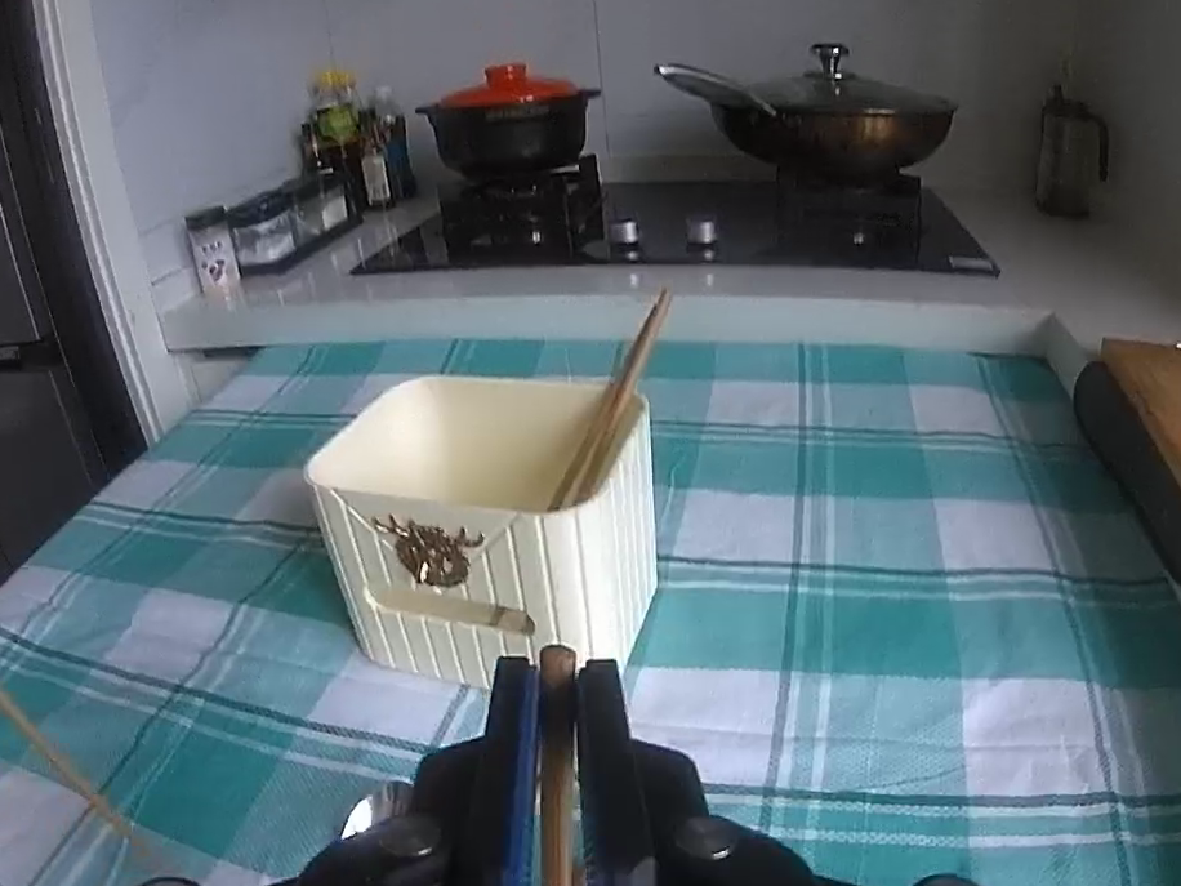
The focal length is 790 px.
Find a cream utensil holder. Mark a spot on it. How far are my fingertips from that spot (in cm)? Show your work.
Where the fingertips would meet: pixel (558, 687), depth: about 12.9 cm
Cream utensil holder: pixel (453, 557), depth: about 37.3 cm
Ahead = object depth - fingertip depth = 37.3 - 12.9 = 24.4 cm
Right of the fingertips: about -4.8 cm
Down from the fingertips: about 0.5 cm
Straight-line distance = sqrt(ahead^2 + right^2 + down^2) = sqrt(24.4^2 + (-4.8)^2 + 0.5^2) = 24.9 cm
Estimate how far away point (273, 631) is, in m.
0.481
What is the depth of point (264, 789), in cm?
37.5
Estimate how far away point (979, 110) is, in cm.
103.1
